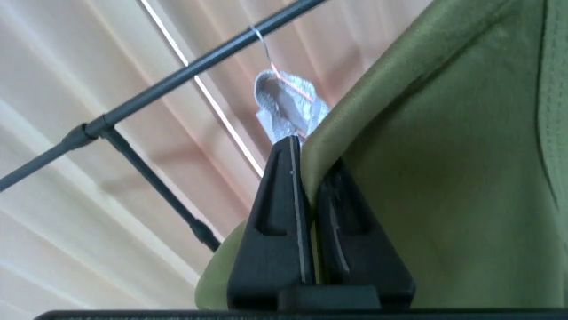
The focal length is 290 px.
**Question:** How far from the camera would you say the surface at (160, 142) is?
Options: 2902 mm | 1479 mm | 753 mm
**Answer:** 753 mm

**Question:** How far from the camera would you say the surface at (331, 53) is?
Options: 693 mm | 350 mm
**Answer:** 693 mm

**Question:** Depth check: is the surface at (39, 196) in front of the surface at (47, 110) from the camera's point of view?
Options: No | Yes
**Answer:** No

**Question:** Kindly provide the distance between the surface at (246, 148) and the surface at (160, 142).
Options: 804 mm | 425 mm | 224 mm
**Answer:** 224 mm

